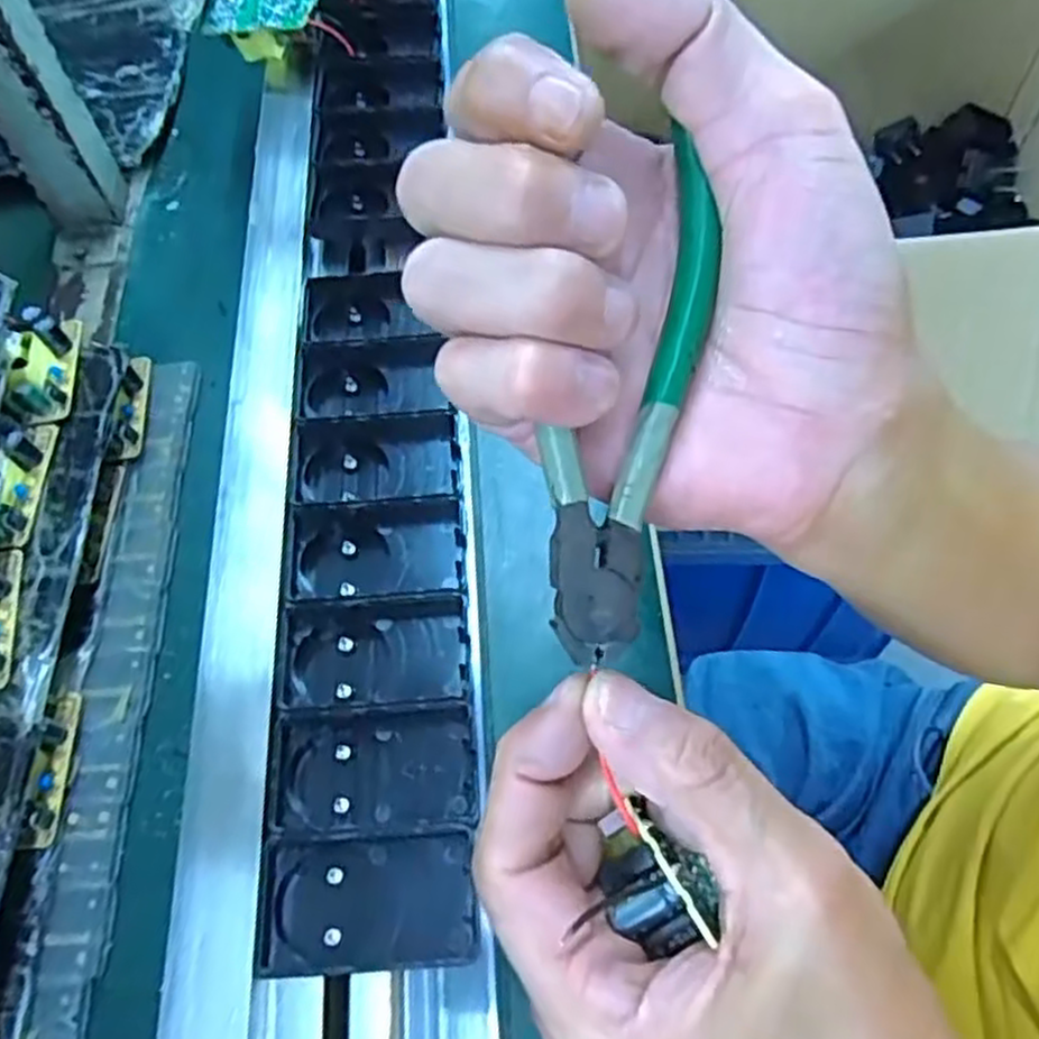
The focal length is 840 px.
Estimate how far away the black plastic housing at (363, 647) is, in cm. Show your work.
Edge pixels: (283, 661), (467, 648)
Real span ≈ 7.1 cm
Apparent span = √((467 − 283)² + (661 − 648)²) = 184 px
Distance = focal length × real span ÷ apparent span = 840 × 7.1 ÷ 184 = 32.4 cm
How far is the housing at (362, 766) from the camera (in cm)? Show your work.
Edge pixels: (273, 781), (475, 768)
Real span ≈ 7.4 cm
Apparent span = √((475 − 273)² + (781 − 768)²) = 202 px
Distance = focal length × real span ÷ apparent span = 840 × 7.4 ÷ 202 = 30.8 cm
